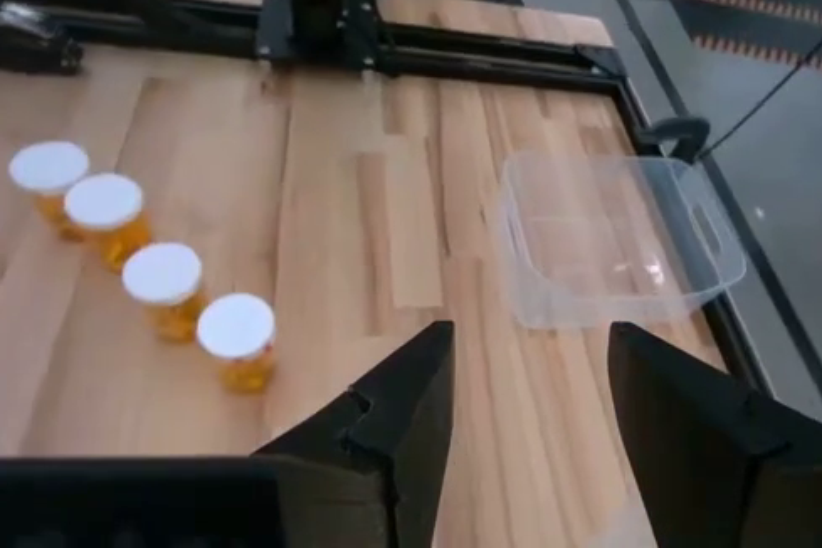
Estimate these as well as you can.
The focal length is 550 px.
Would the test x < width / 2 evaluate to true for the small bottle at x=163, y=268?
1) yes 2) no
1
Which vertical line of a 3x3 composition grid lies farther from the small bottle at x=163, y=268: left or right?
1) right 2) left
1
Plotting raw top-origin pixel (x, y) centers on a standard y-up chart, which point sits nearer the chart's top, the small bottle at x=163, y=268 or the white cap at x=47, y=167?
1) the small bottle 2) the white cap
1
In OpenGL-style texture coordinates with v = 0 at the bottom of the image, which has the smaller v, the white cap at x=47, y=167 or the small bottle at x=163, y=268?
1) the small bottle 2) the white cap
1
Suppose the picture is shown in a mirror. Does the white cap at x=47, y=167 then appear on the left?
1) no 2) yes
1
